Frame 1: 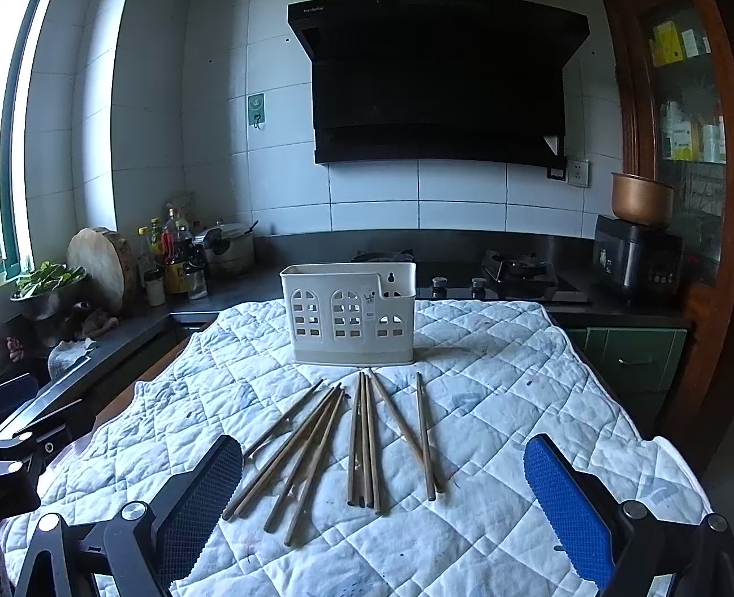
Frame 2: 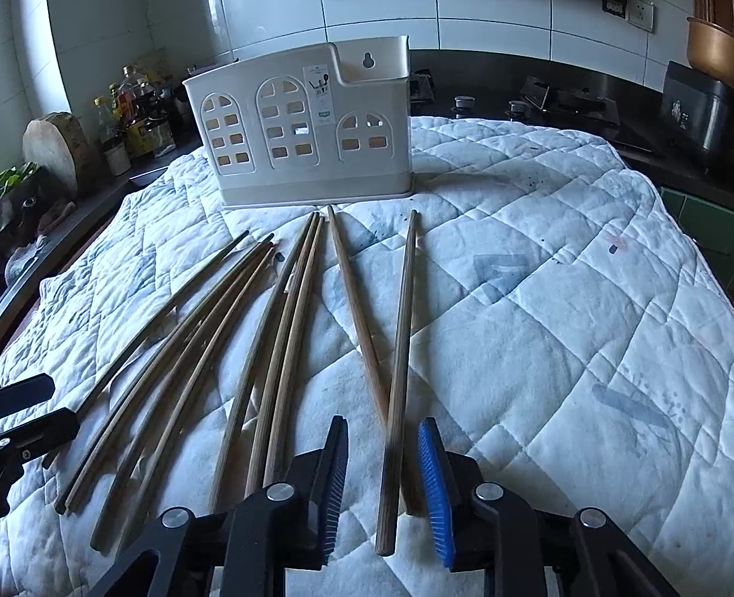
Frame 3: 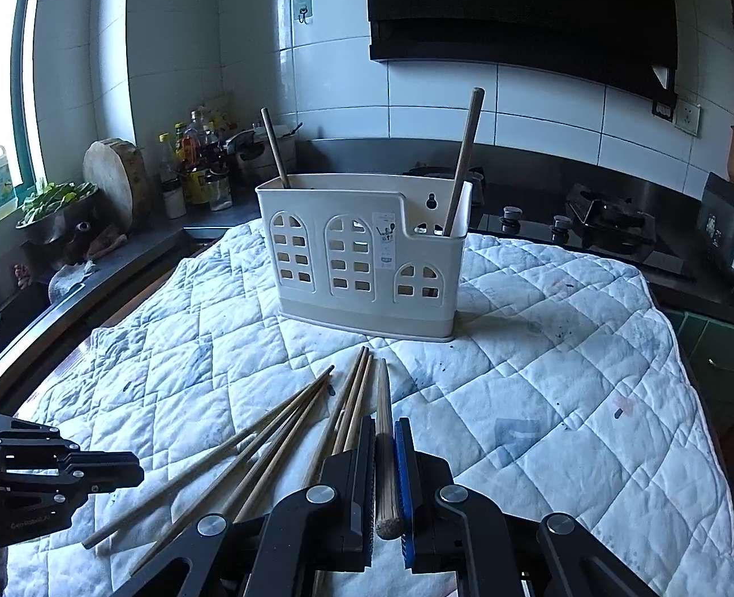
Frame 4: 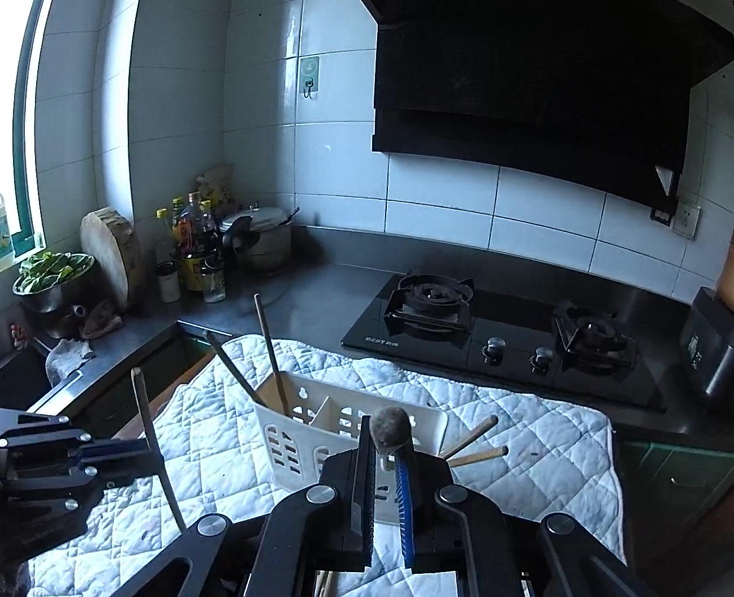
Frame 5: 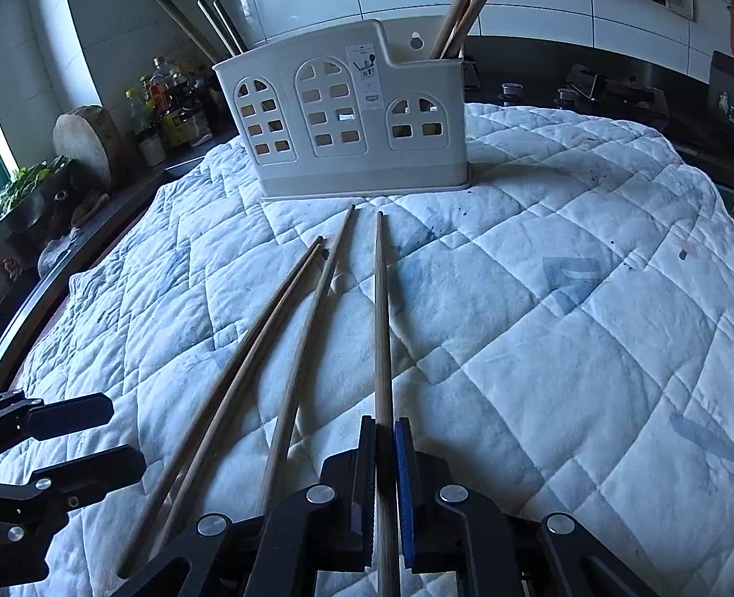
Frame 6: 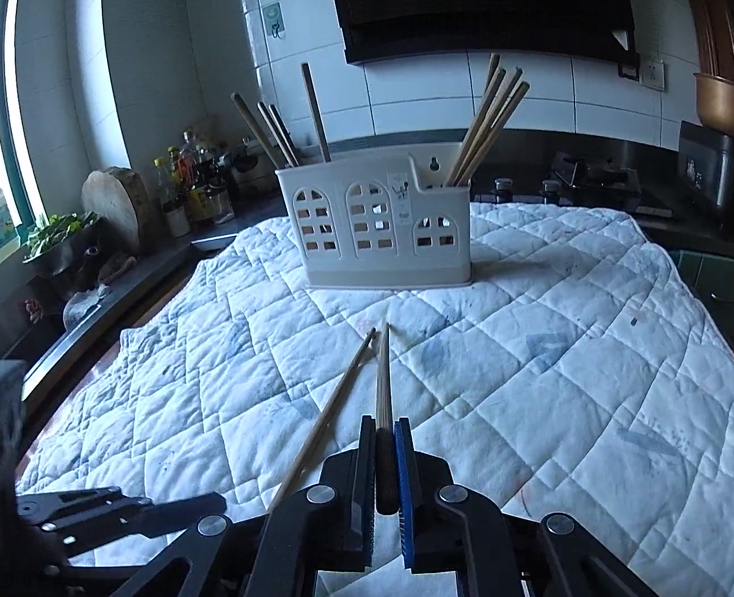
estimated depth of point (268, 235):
62 cm
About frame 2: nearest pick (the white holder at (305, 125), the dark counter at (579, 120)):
the white holder
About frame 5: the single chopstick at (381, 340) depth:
16 cm
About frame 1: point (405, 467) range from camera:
31 cm
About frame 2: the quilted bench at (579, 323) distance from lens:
17 cm
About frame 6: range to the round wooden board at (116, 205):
75 cm
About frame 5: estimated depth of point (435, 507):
7 cm
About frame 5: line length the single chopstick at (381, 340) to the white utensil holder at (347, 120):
18 cm
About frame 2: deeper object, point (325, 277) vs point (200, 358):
point (325, 277)
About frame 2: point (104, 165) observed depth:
73 cm
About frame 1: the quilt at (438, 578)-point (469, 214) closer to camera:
the quilt at (438, 578)
